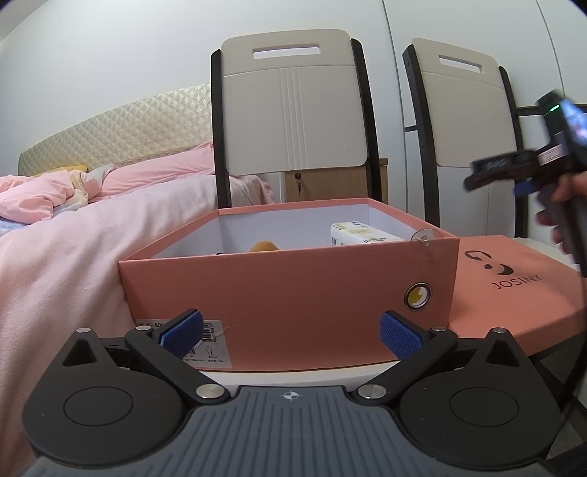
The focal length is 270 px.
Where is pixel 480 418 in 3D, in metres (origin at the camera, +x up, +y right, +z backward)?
(-0.039, 0.043, -0.042)

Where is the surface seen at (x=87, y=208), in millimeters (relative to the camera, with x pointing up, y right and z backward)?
(50, -267, -287)

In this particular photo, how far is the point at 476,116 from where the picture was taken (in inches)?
20.21

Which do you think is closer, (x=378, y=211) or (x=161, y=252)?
(x=161, y=252)

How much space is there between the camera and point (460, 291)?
0.931ft

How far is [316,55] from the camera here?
1.652ft

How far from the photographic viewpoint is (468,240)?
18.65 inches

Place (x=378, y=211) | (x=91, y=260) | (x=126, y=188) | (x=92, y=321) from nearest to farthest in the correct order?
(x=92, y=321) → (x=91, y=260) → (x=378, y=211) → (x=126, y=188)

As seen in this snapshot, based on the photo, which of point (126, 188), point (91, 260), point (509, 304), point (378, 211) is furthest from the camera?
point (126, 188)

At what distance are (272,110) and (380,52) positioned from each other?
121.8 centimetres

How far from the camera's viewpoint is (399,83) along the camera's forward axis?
1280mm

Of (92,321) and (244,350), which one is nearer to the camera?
(92,321)

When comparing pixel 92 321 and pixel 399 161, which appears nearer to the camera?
pixel 92 321

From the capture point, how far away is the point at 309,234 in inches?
21.48

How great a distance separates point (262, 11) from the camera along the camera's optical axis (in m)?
1.15

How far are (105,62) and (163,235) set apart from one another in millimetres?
1771

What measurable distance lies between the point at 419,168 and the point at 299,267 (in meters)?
1.33

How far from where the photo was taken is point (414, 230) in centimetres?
30.2

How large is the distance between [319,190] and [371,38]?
3.509 ft

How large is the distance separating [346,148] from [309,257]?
41.1cm

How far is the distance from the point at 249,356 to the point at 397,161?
146.2 centimetres

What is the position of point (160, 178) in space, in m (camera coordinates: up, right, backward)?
(0.258, -0.488, -0.931)

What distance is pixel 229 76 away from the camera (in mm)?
515
